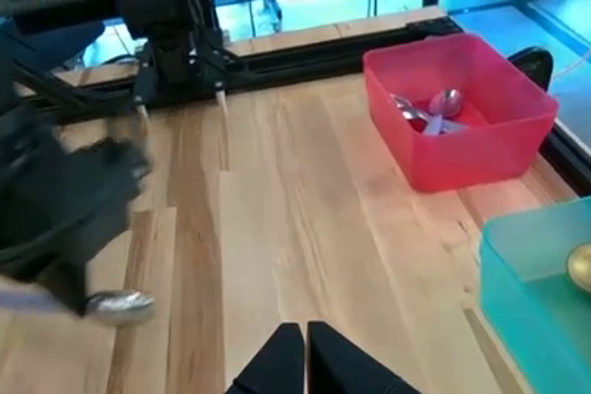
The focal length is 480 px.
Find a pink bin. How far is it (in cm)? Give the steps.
Position in the image: (481, 155)
Edges: (376, 126), (546, 94)
Apparent size = sqrt((546 - 376)^2 + (126 - 94)^2) = 173 px
Real size ≈ 15.5 cm
Distance from the camera = focal length * real size / apparent size = 480 * 15.5 / 173 = 43.0 cm
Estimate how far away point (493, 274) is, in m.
0.312
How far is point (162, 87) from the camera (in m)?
0.635
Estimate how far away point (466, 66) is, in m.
0.529
